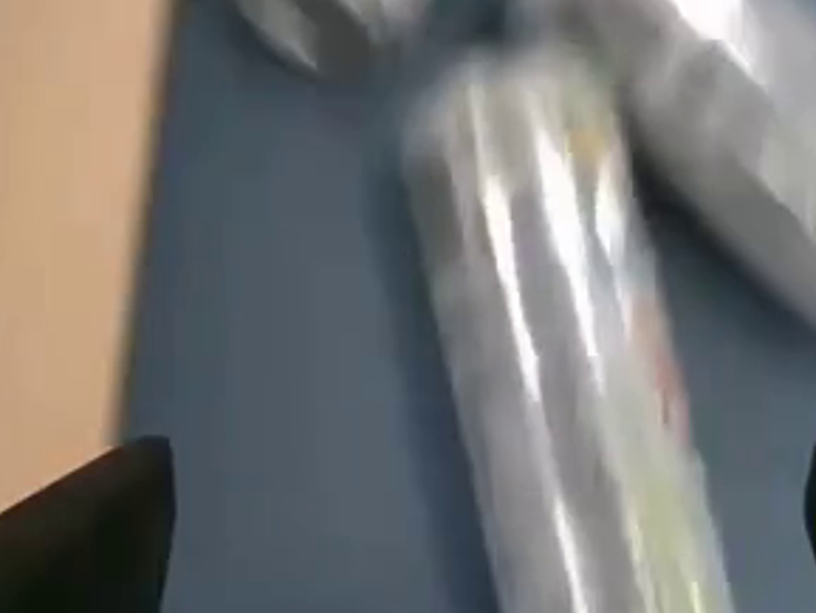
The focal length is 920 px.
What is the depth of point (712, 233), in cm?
26.5
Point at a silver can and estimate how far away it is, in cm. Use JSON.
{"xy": [540, 269], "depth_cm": 20.7}
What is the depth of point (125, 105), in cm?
19.9
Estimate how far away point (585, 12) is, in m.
0.229
